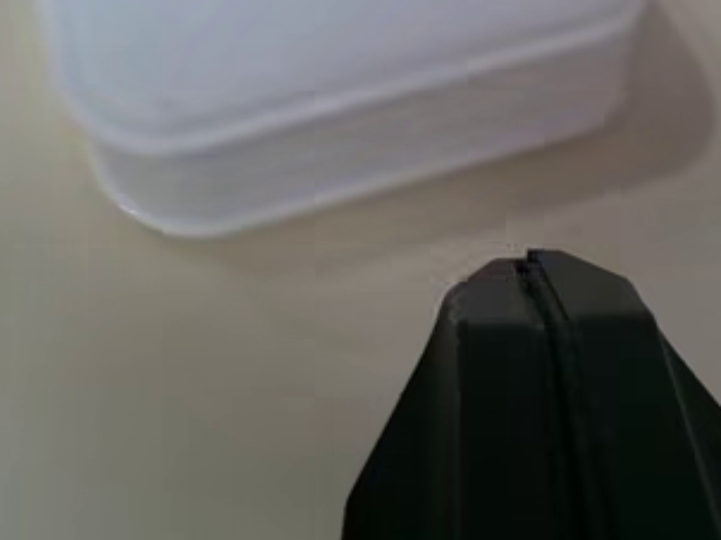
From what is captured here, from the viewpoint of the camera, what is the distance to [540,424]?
6.4 centimetres

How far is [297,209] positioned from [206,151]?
20 mm

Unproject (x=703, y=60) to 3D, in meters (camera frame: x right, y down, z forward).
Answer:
(0.051, -0.031, 0.135)

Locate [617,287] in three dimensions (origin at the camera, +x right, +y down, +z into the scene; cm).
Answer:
(2.2, 0.2, 8.0)

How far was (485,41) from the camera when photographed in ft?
0.34

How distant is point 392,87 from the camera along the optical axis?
0.10 meters

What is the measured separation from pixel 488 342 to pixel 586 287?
0.047 ft

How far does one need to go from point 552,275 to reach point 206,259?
0.05m

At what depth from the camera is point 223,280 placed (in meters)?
0.12

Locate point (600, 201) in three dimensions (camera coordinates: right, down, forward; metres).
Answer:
(0.032, -0.009, 0.124)

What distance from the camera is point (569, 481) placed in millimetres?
61

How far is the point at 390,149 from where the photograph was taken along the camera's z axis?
116mm

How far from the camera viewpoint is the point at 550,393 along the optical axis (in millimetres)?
67

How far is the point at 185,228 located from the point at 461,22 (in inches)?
1.69

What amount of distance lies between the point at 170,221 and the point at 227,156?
0.02 m

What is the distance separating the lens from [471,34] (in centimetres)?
10.5

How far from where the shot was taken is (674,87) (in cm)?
13.2
